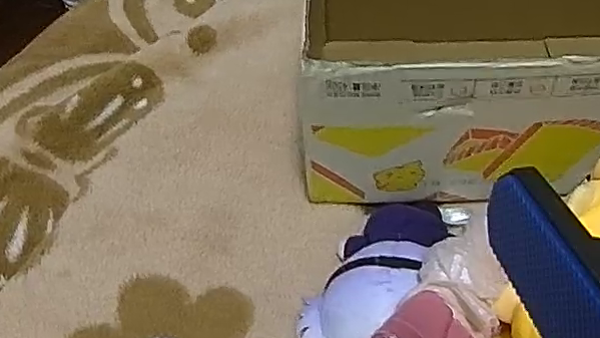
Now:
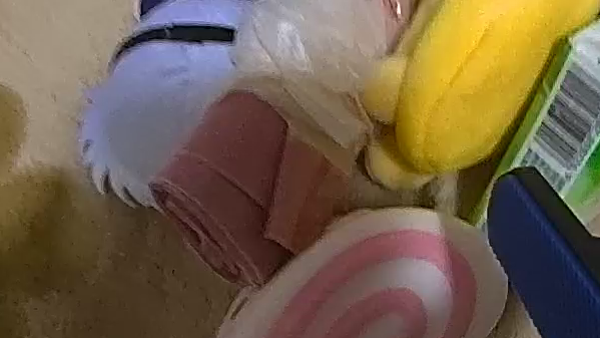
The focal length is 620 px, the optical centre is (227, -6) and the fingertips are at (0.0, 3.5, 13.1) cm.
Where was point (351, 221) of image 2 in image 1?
out of view
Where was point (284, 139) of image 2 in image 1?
[450, 321]
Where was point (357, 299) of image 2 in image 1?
out of view
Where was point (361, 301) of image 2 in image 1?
out of view
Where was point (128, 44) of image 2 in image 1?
[347, 266]
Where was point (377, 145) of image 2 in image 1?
out of view
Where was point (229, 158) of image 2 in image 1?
[422, 325]
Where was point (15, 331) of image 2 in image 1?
out of view
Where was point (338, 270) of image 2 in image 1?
out of view
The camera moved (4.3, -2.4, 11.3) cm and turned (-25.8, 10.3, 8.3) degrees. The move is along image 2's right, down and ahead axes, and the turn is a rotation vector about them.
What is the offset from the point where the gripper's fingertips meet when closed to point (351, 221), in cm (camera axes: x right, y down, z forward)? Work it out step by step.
Same point in image 1: out of view, so can't triangulate
Depth ≈ 13.9 cm
Right of the camera ≈ 2.9 cm
Down from the camera ≈ 5.4 cm
Offset = (right, down, depth) - fingertips = (2.9, 5.4, 13.9) - (0.0, 3.5, 13.1) = (2.9, 1.9, 0.8) cm
Between the fingers? no
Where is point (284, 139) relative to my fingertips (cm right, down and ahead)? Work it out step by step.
Same point in image 1: (450, 321)
Lens distortion: too large to triangulate
Depth ≈ 14.3 cm
Right of the camera = (x - centre x) * depth / focal length = (284 - 227) * 14.3 / 620 = 1.3 cm
Down from the camera = (y - centre y) * depth / focal length = (139 - (-6)) * 14.3 / 620 = 3.3 cm
Offset = (right, down, depth) - fingertips = (1.3, 3.3, 14.3) - (0.0, 3.5, 13.1) = (1.3, -0.2, 1.2) cm
Between the fingers? maybe
